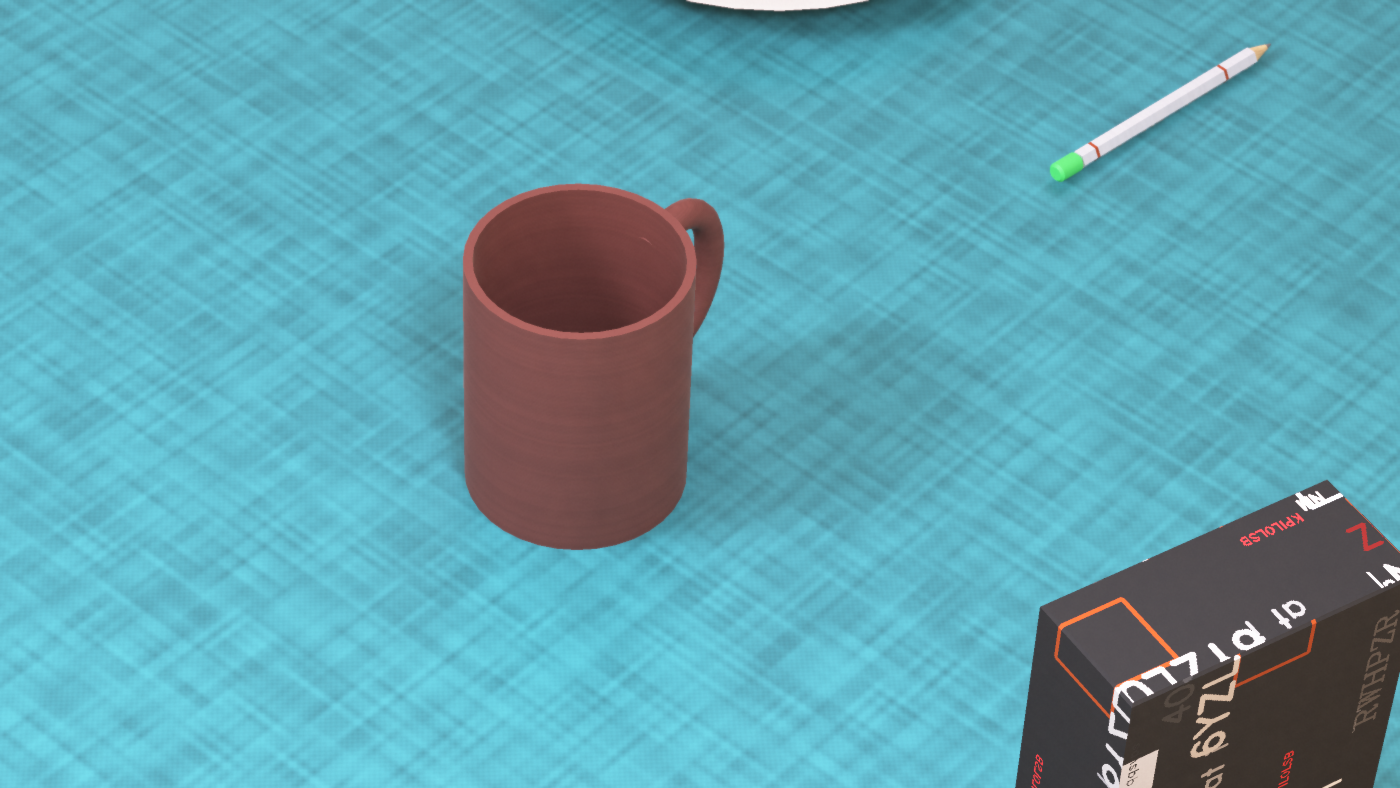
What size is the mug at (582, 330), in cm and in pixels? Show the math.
Actual span ≈ 11.7 cm
Edge pixels: (553, 547), (603, 186)
Span in pixels = √((603 − 553)² + (547 − 186)²) = 364 px
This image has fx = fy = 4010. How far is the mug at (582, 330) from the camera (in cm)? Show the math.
Depth = focal length × actual span ÷ span in pixels = 4010 × 11.7 ÷ 364 = 128.9 cm
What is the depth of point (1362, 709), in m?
1.084
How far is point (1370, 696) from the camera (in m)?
1.082
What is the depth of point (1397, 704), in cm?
125.9
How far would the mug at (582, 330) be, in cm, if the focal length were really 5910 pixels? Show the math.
Depth = focal length × actual span ÷ span in pixels = 5910 × 11.7 ÷ 364 = 190.0 cm
